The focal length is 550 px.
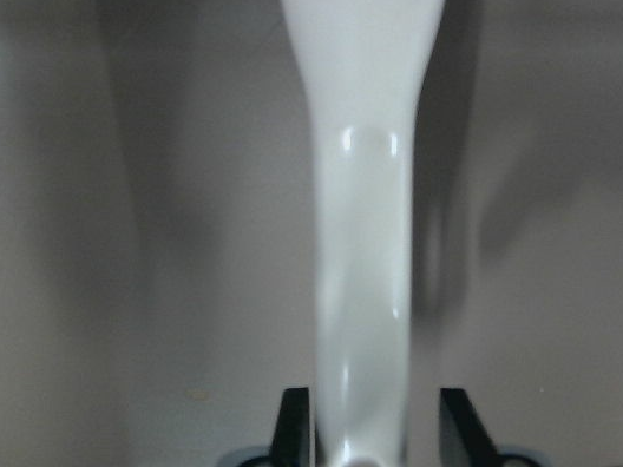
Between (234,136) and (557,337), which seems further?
(557,337)

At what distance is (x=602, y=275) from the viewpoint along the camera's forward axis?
0.688 feet

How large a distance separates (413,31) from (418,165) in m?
0.067

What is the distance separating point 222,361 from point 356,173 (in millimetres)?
126

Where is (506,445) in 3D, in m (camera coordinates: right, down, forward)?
(0.093, 0.101, 0.258)

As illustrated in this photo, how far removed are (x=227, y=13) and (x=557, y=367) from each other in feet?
0.637

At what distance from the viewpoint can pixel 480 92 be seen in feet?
0.571

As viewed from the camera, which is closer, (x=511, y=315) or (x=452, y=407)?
(x=452, y=407)

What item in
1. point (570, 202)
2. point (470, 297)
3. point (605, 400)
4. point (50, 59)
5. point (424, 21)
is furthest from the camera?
point (605, 400)

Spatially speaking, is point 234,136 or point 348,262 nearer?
point 348,262

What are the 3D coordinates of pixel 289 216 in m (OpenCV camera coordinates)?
(-0.008, -0.006, 0.197)

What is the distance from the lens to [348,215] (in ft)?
0.453

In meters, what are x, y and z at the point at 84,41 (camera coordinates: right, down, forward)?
(-0.068, -0.058, 0.168)

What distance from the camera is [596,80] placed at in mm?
172

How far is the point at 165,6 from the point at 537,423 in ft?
0.762

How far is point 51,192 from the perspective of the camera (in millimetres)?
193

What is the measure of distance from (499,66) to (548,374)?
13.9 cm

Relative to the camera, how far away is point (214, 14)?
163mm

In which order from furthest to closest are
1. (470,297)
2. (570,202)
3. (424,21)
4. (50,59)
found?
(470,297), (570,202), (50,59), (424,21)

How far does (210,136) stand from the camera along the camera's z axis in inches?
7.18

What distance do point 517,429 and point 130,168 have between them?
0.205 metres

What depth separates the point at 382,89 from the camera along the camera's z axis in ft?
0.426

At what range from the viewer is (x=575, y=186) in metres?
0.191
